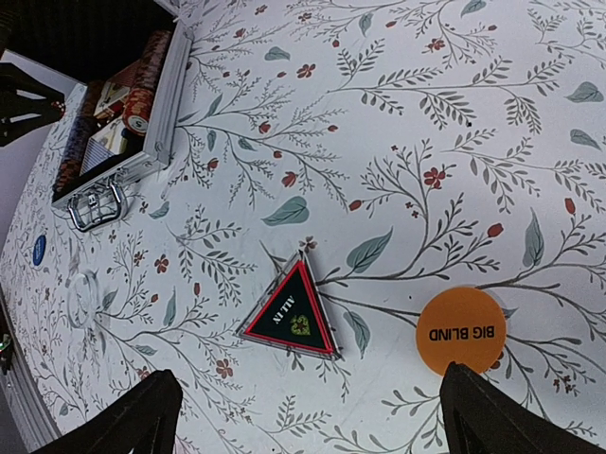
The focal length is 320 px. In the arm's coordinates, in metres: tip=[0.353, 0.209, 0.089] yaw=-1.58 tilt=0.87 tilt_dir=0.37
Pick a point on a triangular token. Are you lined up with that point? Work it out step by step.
Triangular token: at (287, 319)
Spot straight below the gripper: (368, 365)
Error right in the picture ≈ -0.047 m
Error up in the picture ≈ 0.029 m
Picture right, in the arm's axes = (cos(yaw), sin(yaw)) = (cos(-1.58), sin(-1.58)) = (-0.009, -1.000)
Picture up, in the arm's axes = (-sin(yaw), cos(yaw)) = (1.000, -0.009)
Move = error right · picture right + error up · picture up = -0.047 · (-0.009, -1.000) + 0.029 · (1.000, -0.009) = (0.029, 0.047) m
Target = tip + move = (0.353, 0.209) + (0.029, 0.047) = (0.382, 0.256) m
Distance to move = √(0.029² + 0.047²) = 0.055 m
Lined up (within 0.02 m)? 0.055 ≥ 0.02, so no
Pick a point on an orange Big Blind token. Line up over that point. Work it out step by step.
Orange Big Blind token: at (461, 328)
Spot straight below the gripper: (368, 365)
Error right in the picture ≈ 0.052 m
Error up in the picture ≈ 0.015 m
Picture right, in the arm's axes = (cos(yaw), sin(yaw)) = (cos(-1.58), sin(-1.58)) = (-0.009, -1.000)
Picture up, in the arm's axes = (-sin(yaw), cos(yaw)) = (1.000, -0.009)
Move = error right · picture right + error up · picture up = 0.052 · (-0.009, -1.000) + 0.015 · (1.000, -0.009) = (0.015, -0.052) m
Target = tip + move = (0.353, 0.209) + (0.015, -0.052) = (0.368, 0.157) m
Distance to move = √(0.015² + (-0.052)²) = 0.054 m
Lined up before moving (within 0.02 m)? 0.054 ≥ 0.02, so no
